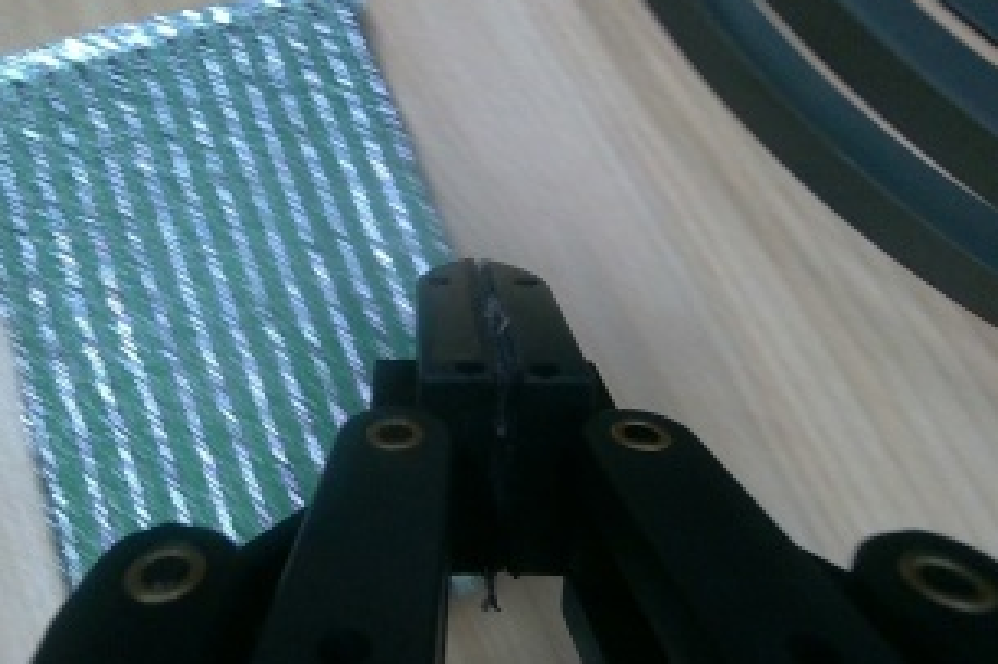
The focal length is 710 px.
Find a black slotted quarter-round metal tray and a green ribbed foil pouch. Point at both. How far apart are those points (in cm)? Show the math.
Black slotted quarter-round metal tray: at (881, 21), depth ≈ 13.6 cm
Green ribbed foil pouch: at (211, 233), depth ≈ 15.1 cm
Difference across the image ≈ 13.9 cm
Depth difference = 15.1 − 13.6 = 1.5 cm
Straight-line distance = √(difference across the image² + depth difference²) = √(13.9² + 1.5²) = 14.0 cm
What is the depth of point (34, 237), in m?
0.15
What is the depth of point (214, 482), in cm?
13.6
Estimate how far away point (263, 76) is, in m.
0.16
